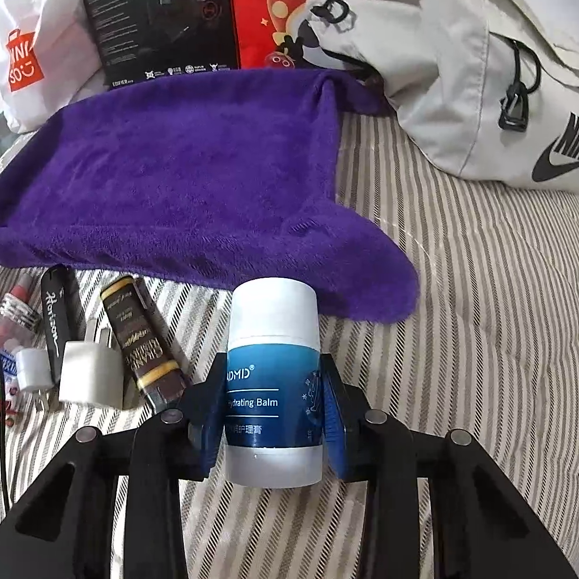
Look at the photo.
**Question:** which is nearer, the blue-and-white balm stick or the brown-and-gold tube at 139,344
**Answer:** The blue-and-white balm stick

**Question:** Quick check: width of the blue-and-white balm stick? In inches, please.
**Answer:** 1.3 inches

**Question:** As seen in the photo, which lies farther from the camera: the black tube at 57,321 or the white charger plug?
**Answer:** The black tube

